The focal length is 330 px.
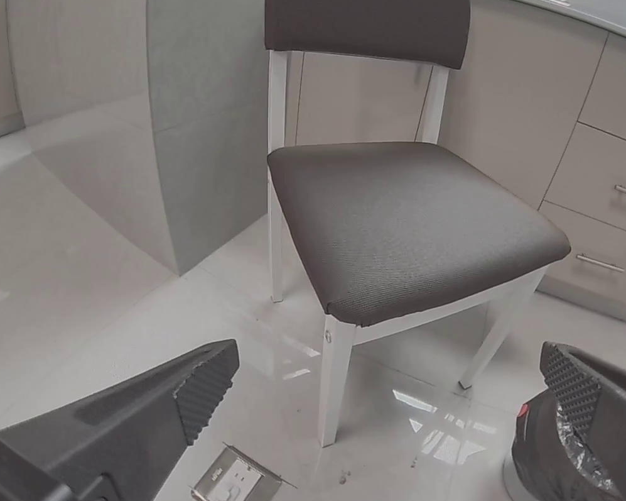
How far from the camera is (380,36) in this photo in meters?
0.46

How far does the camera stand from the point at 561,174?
24.96 inches

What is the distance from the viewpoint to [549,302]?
2.860 feet

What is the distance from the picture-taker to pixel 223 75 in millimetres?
686

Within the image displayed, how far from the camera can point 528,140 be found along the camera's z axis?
0.64 m

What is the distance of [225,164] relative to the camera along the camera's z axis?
846 millimetres

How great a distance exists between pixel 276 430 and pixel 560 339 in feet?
2.61

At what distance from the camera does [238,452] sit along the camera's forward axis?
57.9 cm

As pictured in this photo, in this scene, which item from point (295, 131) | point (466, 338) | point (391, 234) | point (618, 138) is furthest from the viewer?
point (295, 131)

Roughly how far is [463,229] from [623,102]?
0.57m

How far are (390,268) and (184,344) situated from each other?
0.59m

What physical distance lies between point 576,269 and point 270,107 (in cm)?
90.3

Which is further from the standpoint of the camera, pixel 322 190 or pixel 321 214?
pixel 322 190

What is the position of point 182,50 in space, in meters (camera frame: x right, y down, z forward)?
(-0.278, -0.379, 0.563)

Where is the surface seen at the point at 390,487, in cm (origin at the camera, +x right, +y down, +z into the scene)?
(11.9, 44.2, 53.4)

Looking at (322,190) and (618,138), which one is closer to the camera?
(322,190)

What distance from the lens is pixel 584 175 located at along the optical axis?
1.965 feet

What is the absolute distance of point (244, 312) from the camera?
0.82 m

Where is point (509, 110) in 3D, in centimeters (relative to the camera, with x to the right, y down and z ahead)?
(45.7, -32.2, 62.3)

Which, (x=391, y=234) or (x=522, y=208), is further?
(x=522, y=208)

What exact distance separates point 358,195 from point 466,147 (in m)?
0.49

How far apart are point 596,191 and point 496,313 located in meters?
0.44

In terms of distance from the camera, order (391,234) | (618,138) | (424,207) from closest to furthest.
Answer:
1. (391,234)
2. (424,207)
3. (618,138)
